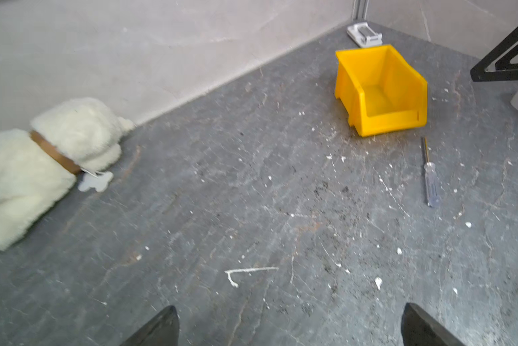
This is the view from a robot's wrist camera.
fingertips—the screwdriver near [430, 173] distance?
From the end effector fingertips to the screwdriver near [430, 173] it is 37.5 centimeters.
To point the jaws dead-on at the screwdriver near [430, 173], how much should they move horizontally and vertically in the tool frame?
To line the gripper up with the screwdriver near [430, 173] in its own frame, it should move 23.5 centimeters right and 5.1 centimeters down.
